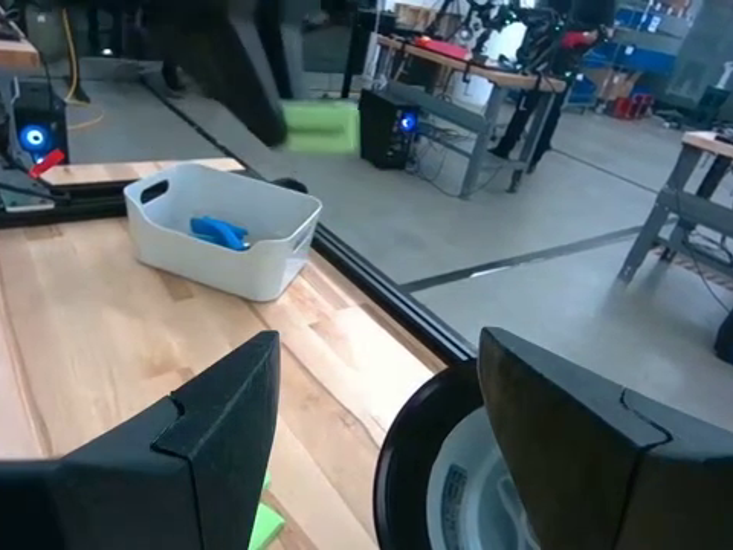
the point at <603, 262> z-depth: 2986 millimetres.
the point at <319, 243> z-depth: 659 millimetres.
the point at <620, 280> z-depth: 2832 millimetres.
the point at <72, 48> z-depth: 3617 millimetres.
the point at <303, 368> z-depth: 458 millimetres.
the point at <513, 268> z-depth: 2703 millimetres.
